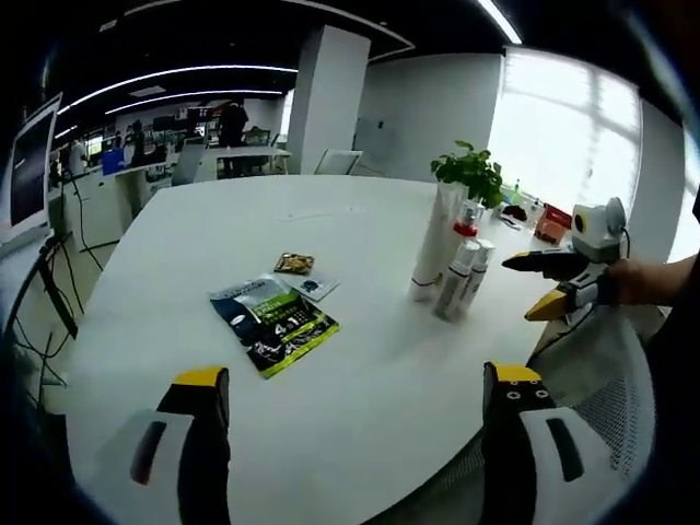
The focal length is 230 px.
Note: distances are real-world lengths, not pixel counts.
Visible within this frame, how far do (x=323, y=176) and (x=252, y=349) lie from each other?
3.555 ft

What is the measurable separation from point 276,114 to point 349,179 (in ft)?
19.268

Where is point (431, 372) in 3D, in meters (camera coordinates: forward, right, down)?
(0.244, 0.091, 0.132)

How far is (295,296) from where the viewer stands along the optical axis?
324mm

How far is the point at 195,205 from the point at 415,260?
0.679 metres

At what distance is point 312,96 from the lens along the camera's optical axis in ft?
7.477

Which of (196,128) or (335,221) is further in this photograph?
(196,128)

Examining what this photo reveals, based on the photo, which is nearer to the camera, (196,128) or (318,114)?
(318,114)

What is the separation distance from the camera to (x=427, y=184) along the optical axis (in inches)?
63.77

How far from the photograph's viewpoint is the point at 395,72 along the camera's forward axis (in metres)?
2.664

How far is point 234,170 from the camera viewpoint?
2.856 meters

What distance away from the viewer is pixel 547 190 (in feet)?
5.403

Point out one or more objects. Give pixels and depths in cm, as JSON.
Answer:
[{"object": "round white table", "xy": [219, 229], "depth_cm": 47.7}, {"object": "small brown sachet", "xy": [293, 263], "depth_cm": 40.4}, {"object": "small white-and-blue sachet", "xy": [318, 287], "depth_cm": 35.6}, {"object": "green-and-black packet", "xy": [273, 325], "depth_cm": 27.1}, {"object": "leafy green plant", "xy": [471, 172], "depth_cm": 87.6}]

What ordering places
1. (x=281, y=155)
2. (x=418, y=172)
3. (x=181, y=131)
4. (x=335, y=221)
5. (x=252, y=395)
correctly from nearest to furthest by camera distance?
1. (x=252, y=395)
2. (x=335, y=221)
3. (x=281, y=155)
4. (x=418, y=172)
5. (x=181, y=131)

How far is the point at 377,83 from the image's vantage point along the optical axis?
296.4 centimetres

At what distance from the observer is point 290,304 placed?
0.309m

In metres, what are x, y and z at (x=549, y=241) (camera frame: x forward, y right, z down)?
(0.941, 1.075, -0.117)

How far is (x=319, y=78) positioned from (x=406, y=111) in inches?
51.13
